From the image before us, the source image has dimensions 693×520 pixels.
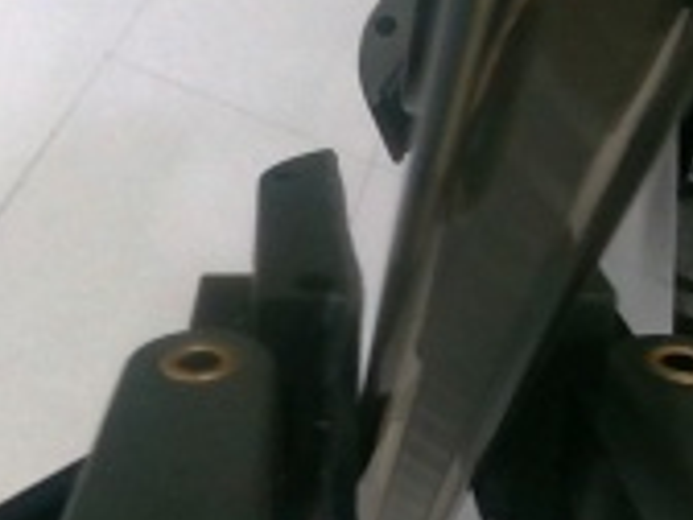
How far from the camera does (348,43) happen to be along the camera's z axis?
0.33m

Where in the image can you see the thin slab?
[530, 125]

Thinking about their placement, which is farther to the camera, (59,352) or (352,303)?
(59,352)

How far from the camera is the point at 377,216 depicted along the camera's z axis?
0.920ft

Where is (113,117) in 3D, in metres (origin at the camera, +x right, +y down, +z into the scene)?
(-0.072, -0.043, 0.276)

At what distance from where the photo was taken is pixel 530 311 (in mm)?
70

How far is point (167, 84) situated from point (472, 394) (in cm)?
23.3

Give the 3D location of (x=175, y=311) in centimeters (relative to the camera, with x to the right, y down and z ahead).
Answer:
(-4.6, 1.4, 24.0)

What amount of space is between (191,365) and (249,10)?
262 millimetres

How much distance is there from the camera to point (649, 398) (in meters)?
0.08

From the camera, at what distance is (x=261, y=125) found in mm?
292

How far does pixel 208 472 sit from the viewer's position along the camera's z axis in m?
0.07

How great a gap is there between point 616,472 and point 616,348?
0.045ft

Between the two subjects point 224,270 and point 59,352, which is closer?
point 59,352

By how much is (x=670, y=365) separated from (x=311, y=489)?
0.04 m

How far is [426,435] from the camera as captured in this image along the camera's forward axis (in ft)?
0.28

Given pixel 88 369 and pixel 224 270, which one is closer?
pixel 88 369

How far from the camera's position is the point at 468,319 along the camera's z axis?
72mm
